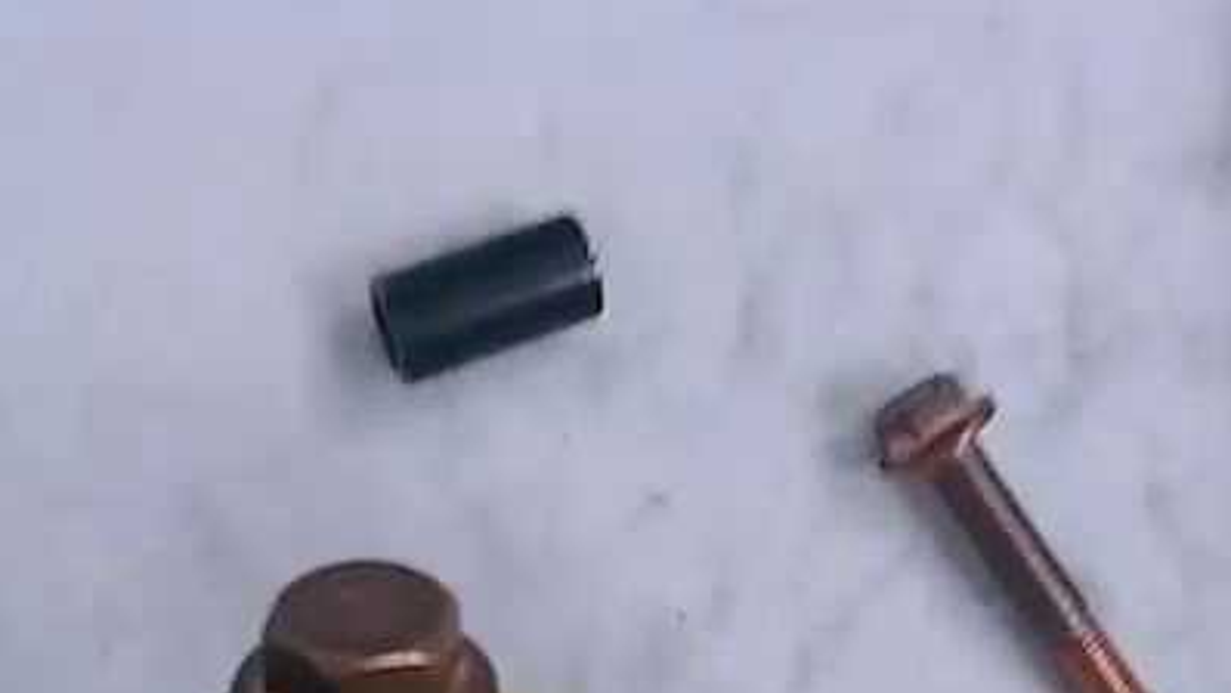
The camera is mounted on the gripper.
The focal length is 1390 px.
(1) A card covers exactly one half of the image, left or right. Which half must it be if the copper bolt @ <363, 672> is hidden?
Solution: left
(2) To push the copper bolt @ <363, 672> off the nearer of the photo's left and right edges, which side of it do I poke, left or right?
Solution: right
